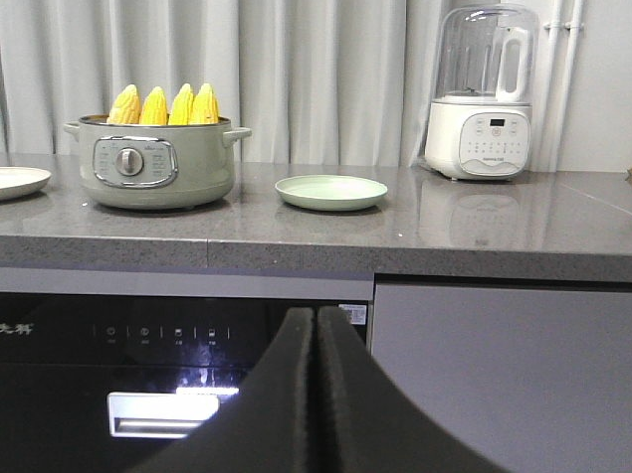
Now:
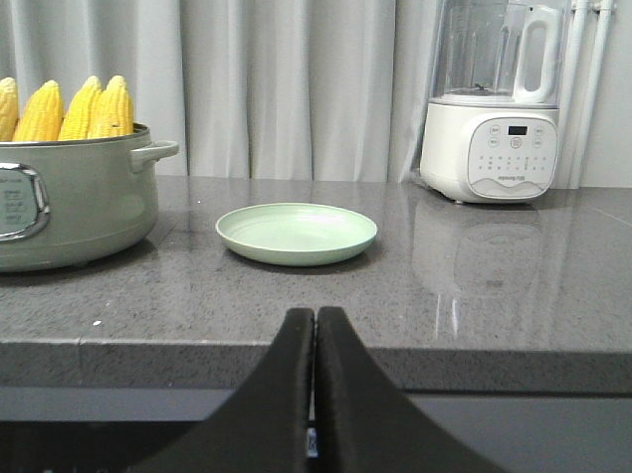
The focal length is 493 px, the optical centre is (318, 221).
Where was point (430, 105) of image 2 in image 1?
[432, 105]
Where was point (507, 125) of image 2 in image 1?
[489, 118]
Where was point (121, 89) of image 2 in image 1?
[210, 93]
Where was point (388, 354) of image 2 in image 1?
[392, 252]
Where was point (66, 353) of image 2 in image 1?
[198, 248]
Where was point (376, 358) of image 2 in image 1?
[384, 254]
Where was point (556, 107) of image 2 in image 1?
[529, 105]
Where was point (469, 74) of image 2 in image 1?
[463, 79]
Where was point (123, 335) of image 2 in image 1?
[231, 239]
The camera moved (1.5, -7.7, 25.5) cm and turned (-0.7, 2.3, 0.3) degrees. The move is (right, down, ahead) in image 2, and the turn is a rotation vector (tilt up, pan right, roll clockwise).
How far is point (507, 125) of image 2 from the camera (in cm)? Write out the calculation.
In image 1: (489, 118)
Lens distortion: small
With the camera's turn undone = (489, 118) rotated by (0.7, -2.3, -0.3) degrees = (467, 112)
Shift in x = 467 - 507 = -40 px
Pixels from centre = 467 - 318 = 149 px
Depth = (focal length * move right - pixels from centre * move ahead) / shift = (493 * 1.5 - 149 * 25.5) / (-40) = (739.5 - 3799.5) / (-40) = -3060 / (-40) = 76.5 cm
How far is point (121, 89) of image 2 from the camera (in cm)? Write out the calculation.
In image 1: (210, 93)
Lens distortion: small
With the camera's turn undone = (210, 93) rotated by (0.7, -2.3, -0.3) degrees = (188, 86)
Shift in x = 188 - 121 = 67 px
Pixels from centre = 188 - 318 = -130 px
Depth = (focal length * move right - pixels from centre * move ahead) / shift = (493 * 1.5 - (-130) * 25.5) / 67 = (739.5 - (-3315)) / 67 = 4054.5 / 67 = 60.5 cm
